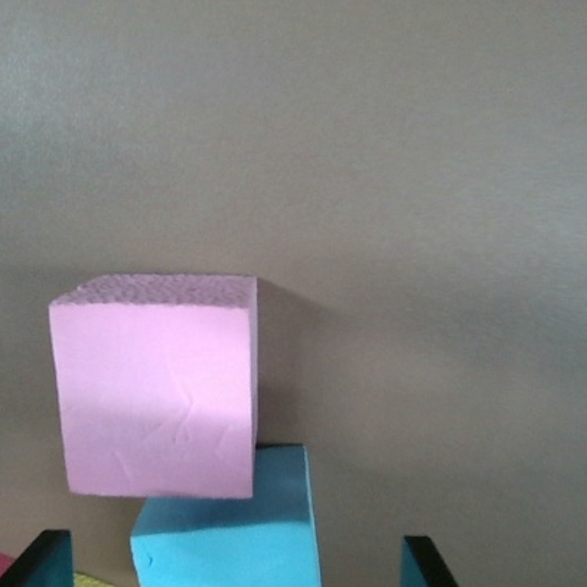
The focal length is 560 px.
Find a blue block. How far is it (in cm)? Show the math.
Location: (228, 568)
Edges: (137, 573), (318, 553)
Span in pixels = √((318 − 137)² + (573 − 553)²) = 182 px
Physical span ≈ 6.1 cm
Distance = focal length × physical span / span in pixels = 560 × 6.1 / 182 = 18.8 cm
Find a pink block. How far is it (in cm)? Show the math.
Location: (155, 349)
Edges: (58, 385), (256, 385)
Span in pixels = 256 − 58 = 198 px
Physical span ≈ 6.0 cm
Distance = focal length × physical span / span in pixels = 560 × 6.0 / 198 = 17.0 cm
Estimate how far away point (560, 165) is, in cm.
20.6
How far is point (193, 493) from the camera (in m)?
0.180
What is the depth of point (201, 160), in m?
0.209
